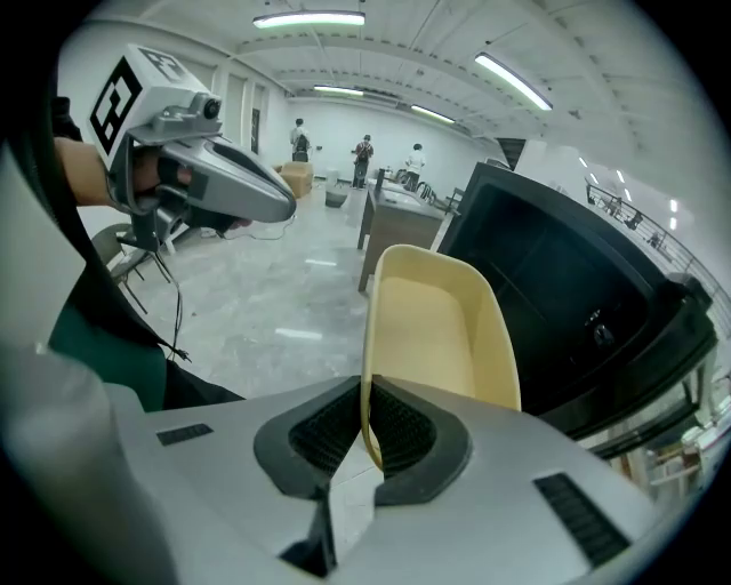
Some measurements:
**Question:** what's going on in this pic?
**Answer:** A gripper holds a pale yellow container by its rim in a large white room, with a second handheld gripper at the left and people standing in the background.

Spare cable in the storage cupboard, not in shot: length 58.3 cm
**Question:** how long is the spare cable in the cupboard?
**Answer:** The spare cable is noted as 58.3 cm long.

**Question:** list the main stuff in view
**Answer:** grippers, yellow container, black-and-white marker, desk, chairs, people, ceiling lights

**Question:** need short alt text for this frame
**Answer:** Fisheye view of a gripper pinching a yellow container in a bright, white room.

**Question:** Roughly how far is the spot at pixel (243, 336) from the container near (440, 333) in the actual scene (cm)? Number only.
**Answer:** 122.1

